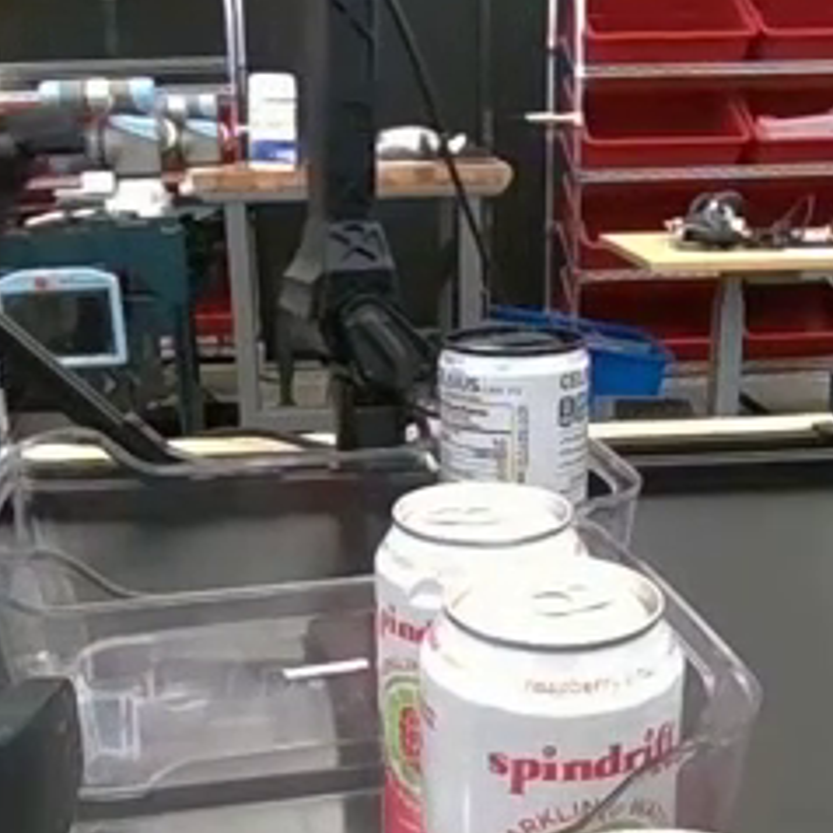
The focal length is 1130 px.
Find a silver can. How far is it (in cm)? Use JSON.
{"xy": [512, 372], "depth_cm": 41.2}
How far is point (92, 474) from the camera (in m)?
0.76
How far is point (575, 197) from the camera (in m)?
2.65
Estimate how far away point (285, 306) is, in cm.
72.7
